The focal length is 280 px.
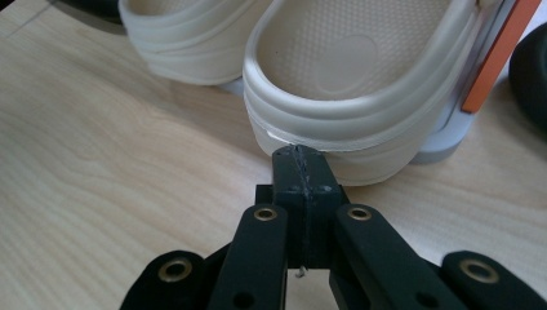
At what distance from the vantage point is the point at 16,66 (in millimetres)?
276

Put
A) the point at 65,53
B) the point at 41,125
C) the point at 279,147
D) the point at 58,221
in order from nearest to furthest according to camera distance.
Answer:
the point at 279,147 < the point at 58,221 < the point at 41,125 < the point at 65,53

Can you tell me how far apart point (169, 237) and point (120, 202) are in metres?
0.04

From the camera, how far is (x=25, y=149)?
213mm

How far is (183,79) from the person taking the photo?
176 mm

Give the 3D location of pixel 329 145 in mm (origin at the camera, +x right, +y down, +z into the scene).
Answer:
(20, -3, 98)

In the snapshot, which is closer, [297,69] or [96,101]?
[297,69]

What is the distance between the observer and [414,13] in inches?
4.97

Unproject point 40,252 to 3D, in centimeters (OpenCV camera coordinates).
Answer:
(-13.8, 5.8, 16.5)

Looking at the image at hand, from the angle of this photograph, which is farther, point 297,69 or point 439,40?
point 297,69

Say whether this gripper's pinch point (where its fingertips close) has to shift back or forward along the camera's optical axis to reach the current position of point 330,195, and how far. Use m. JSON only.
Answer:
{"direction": "back", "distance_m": 0.036}

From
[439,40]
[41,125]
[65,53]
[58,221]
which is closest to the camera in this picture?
[439,40]

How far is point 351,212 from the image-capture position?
2.92 inches

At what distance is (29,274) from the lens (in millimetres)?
159

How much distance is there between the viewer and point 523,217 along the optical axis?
0.397 feet

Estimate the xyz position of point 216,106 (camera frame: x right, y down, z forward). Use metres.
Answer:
(-0.039, -0.033, 0.191)

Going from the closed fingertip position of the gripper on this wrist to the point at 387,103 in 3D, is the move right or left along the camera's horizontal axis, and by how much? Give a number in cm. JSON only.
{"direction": "right", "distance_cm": 2.7}

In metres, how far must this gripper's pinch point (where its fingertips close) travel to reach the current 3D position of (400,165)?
0.06

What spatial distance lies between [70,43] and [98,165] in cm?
16.9

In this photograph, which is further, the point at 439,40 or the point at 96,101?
the point at 96,101

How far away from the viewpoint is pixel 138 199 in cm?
16.8

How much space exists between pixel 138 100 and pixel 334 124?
0.17 m

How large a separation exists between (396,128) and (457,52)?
33 millimetres

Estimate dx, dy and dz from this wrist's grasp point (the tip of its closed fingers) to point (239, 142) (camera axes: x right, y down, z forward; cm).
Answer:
(-2.9, -1.4, 6.1)

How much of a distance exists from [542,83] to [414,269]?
13.1 cm

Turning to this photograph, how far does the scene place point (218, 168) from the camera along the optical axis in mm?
167

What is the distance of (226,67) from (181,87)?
5.6 centimetres
